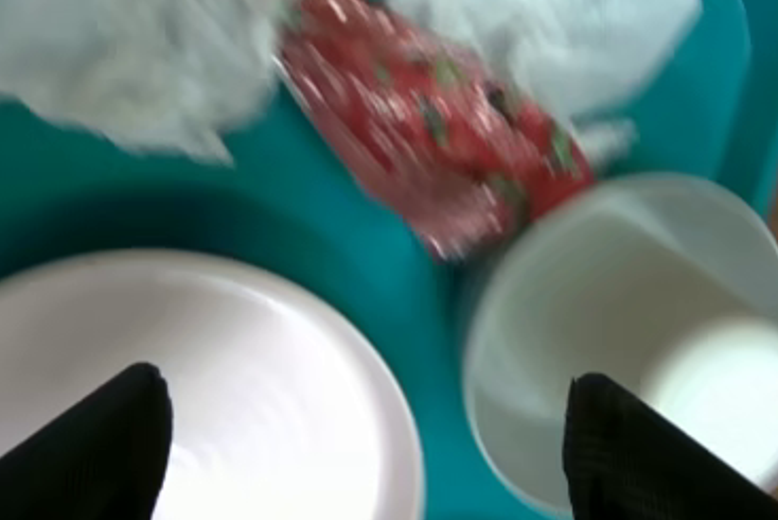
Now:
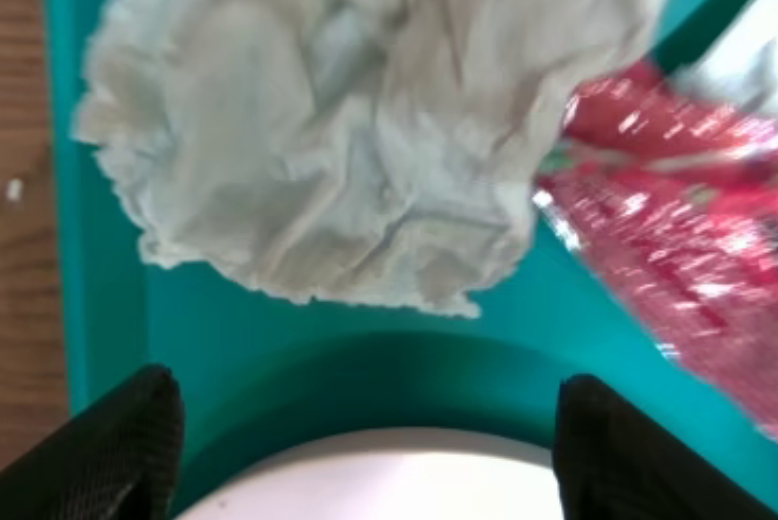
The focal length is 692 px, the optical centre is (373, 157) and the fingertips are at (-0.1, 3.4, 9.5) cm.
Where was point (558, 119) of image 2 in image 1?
out of view
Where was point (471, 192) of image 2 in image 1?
[235, 41]
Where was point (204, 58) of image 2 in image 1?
out of view
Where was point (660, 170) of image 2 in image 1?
[358, 51]
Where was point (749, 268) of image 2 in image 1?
[411, 129]
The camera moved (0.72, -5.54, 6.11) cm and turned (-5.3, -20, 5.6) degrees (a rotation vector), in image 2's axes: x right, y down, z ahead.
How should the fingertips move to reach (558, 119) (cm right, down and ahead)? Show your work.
In image 1: out of view, so can't triangulate
Depth: about 11.4 cm
Right of the camera = (x - centre x) * depth / focal length = (558 - 373) * 11.4 / 692 = 3.0 cm
Down from the camera = (y - centre y) * depth / focal length = (119 - 157) * 11.4 / 692 = -0.6 cm
Offset = (right, down, depth) - fingertips = (3.0, -0.6, 11.4) - (-0.1, 3.4, 9.5) = (3.1, -4.0, 1.9) cm
Would the fingertips close on that exact spot? no
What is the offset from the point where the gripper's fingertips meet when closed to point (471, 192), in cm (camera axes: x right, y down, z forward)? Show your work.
In image 1: (235, 41)
Lens distortion: small
Corrected for the turn = (235, 41) rotated by (5.3, 20, -5.6) degrees = (465, -23)
Shift in y = -23 - 192 = -215 px
Pixels from centre = -23 - 157 = -180 px
Depth = (focal length * move down - pixels from centre * move ahead) / shift = (692 * (-5.54) - (-180) * 6.11) / (-215) = (-3833.68 - (-1099.8)) / (-215) = -2733.88 / (-215) = 12.7 cm
Right of the camera = (x - centre x) * depth / focal length = (471 - 373) * 12.7 / 692 = 1.8 cm
Down from the camera = (y - centre y) * depth / focal length = (192 - 157) * 12.7 / 692 = 0.6 cm
Offset = (right, down, depth) - fingertips = (1.8, 0.6, 12.7) - (-0.1, 3.4, 9.5) = (1.9, -2.8, 3.2) cm
Would the fingertips close on that exact spot? no
